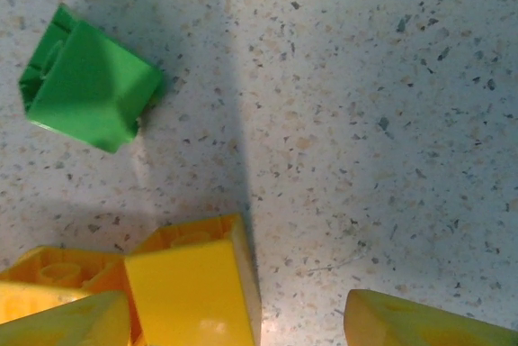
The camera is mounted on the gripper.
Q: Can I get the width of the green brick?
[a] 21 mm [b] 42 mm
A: b
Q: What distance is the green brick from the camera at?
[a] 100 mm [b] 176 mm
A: a
